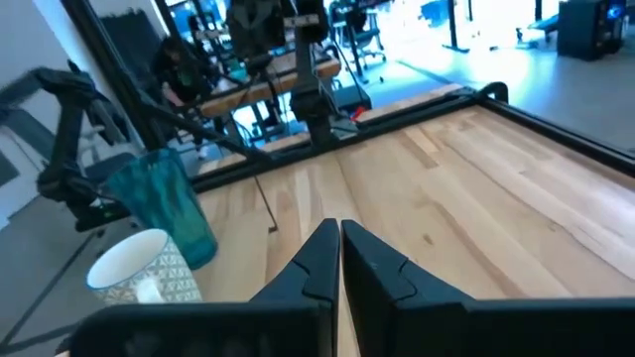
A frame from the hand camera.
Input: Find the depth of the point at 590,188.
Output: 16.7 inches.
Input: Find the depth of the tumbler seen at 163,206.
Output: 15.6 inches.
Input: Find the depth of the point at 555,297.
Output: 12.5 inches.
